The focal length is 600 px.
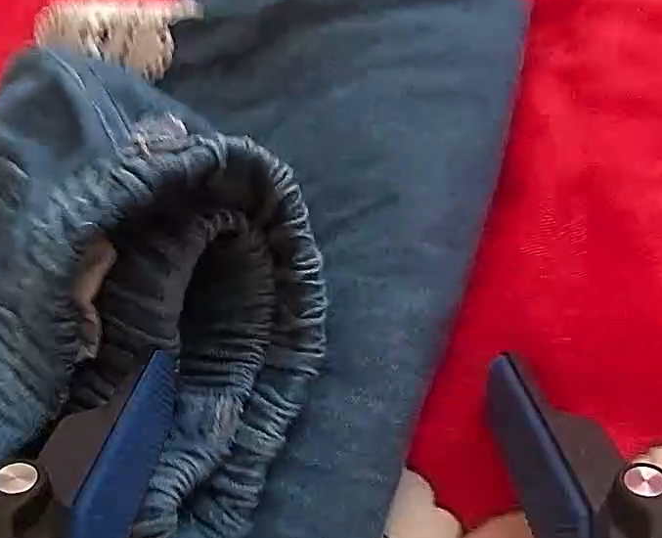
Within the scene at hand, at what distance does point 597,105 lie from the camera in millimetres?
141

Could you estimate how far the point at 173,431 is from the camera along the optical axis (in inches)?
4.64

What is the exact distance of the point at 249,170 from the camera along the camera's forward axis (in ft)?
0.360

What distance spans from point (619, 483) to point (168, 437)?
8.5cm

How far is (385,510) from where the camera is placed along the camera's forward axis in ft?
0.364

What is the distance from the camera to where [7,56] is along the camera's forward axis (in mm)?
280

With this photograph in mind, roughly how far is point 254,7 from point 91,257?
9.9 cm

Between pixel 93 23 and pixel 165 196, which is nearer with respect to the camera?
pixel 165 196

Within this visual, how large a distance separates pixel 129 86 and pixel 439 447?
0.392 ft

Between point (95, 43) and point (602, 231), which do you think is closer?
point (602, 231)

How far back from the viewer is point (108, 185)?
0.352 feet

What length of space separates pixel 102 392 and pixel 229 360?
28mm

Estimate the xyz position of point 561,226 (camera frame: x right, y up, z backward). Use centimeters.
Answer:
(5.3, 0.9, -13.1)

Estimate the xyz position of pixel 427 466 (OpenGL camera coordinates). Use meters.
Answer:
(0.019, -0.040, -0.116)

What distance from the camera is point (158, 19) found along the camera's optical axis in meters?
0.170

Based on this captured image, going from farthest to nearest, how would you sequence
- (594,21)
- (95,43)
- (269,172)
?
(95,43)
(594,21)
(269,172)

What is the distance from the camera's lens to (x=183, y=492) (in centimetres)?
11.1
